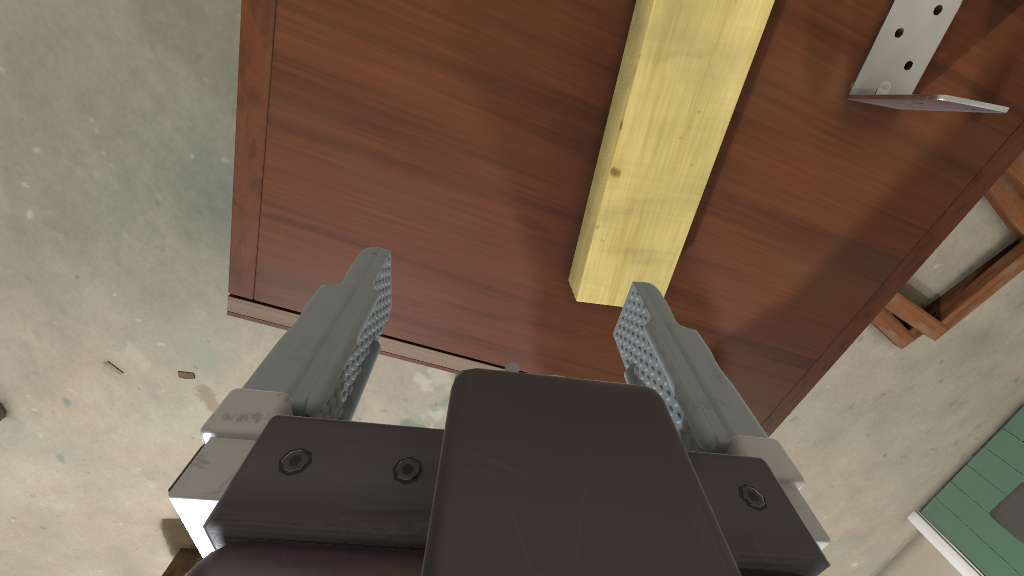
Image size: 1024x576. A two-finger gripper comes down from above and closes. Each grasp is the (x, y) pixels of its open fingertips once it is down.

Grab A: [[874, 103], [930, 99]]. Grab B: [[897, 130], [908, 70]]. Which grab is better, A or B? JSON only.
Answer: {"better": "B", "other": "finger_hits_object"}

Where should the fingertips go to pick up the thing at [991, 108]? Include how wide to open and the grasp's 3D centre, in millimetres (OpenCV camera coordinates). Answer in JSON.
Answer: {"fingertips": [[901, 127], [931, 77]], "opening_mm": 26, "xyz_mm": [229, -105, 219]}

